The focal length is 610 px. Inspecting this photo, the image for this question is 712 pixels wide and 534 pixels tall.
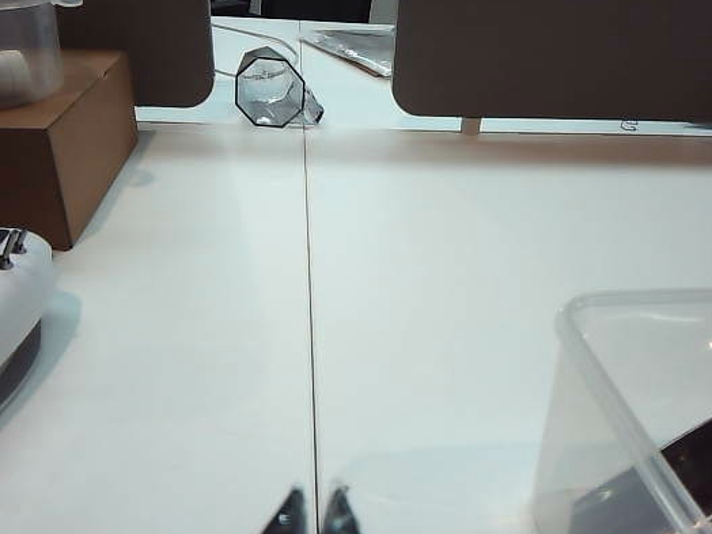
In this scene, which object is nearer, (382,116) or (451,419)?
(451,419)

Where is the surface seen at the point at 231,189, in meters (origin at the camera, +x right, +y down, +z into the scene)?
(-0.111, -0.069, 0.557)

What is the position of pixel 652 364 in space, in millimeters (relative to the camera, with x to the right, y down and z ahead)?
(127, 42, 260)

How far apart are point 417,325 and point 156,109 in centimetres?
49.1

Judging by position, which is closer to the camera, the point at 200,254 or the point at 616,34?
the point at 200,254

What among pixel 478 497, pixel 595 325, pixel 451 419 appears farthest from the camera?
pixel 451 419

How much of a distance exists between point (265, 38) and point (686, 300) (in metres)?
1.019

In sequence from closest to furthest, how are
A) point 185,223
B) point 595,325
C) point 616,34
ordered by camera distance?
point 595,325 → point 185,223 → point 616,34

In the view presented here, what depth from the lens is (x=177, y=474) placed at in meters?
0.286

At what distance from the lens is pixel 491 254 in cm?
47.6

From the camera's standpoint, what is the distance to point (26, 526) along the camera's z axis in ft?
0.853

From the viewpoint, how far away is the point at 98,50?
0.596 metres

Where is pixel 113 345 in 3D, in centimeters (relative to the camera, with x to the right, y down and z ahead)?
(-14.0, 4.5, 36.3)

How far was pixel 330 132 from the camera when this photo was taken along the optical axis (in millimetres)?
703

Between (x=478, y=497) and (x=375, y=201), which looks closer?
(x=478, y=497)

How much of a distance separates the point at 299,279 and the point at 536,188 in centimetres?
27.9

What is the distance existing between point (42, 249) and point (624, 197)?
0.491m

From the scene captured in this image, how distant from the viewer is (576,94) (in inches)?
27.09

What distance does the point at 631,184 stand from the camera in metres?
0.610

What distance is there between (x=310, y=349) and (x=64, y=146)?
224 millimetres

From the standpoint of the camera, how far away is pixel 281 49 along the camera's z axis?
1.050 meters

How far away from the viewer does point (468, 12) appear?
0.632 meters

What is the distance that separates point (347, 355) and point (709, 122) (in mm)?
594
